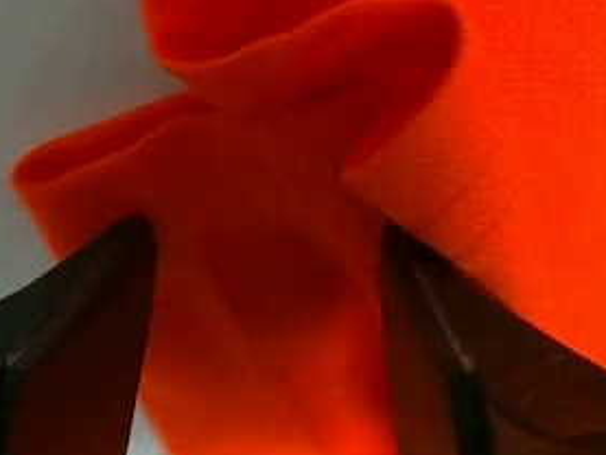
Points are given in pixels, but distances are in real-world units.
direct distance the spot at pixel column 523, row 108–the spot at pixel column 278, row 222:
4.7 centimetres
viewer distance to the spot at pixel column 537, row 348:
9.2 centimetres
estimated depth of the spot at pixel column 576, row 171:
15.9 centimetres
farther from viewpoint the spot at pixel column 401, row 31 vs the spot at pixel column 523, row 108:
the spot at pixel column 523, row 108
